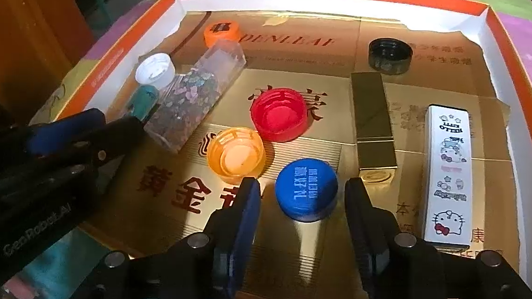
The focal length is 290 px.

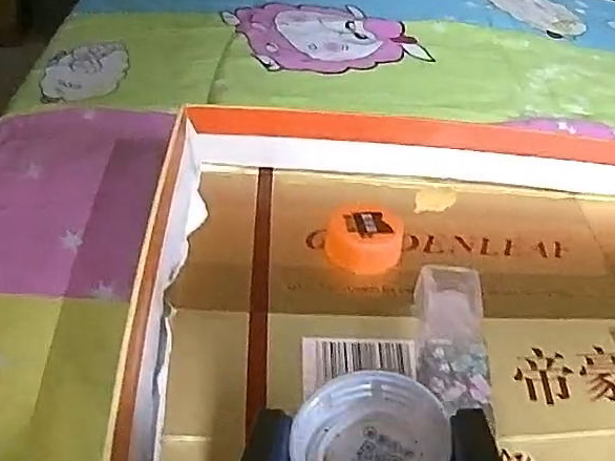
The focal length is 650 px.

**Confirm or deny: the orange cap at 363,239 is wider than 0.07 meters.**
No.

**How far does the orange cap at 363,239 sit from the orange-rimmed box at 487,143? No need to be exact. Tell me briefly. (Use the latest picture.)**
Straight line: 0.08 meters.

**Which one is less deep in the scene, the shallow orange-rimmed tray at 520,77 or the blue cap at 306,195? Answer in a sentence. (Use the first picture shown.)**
The blue cap is nearer the lens.

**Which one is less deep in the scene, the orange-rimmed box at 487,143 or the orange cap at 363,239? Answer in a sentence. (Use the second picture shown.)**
The orange cap is the nearer one.

